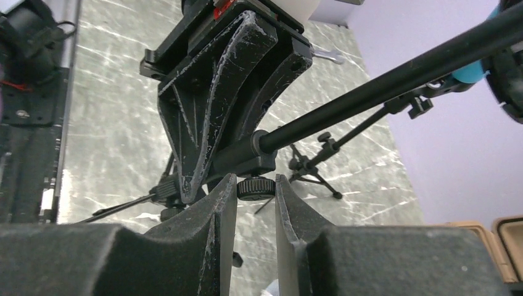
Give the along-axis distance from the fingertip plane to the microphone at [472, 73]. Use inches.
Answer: 5.3 inches.
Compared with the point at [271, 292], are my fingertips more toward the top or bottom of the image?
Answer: Top.
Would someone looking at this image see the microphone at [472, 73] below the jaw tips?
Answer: No.
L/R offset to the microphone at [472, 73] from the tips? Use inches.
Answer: Right 7.9 inches.
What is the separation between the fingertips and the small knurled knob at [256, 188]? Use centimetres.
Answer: 0.8 centimetres.
